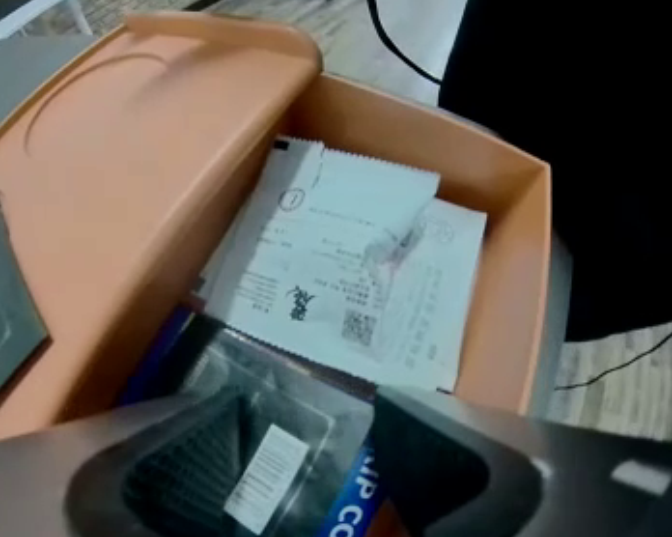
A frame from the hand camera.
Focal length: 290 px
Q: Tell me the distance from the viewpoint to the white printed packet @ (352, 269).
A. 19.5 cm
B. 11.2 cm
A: B
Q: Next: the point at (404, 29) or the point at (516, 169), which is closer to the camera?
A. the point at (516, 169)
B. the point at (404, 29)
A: A
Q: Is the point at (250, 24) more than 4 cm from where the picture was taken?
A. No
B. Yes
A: B
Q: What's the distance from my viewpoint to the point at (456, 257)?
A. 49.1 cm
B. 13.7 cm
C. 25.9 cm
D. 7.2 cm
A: B
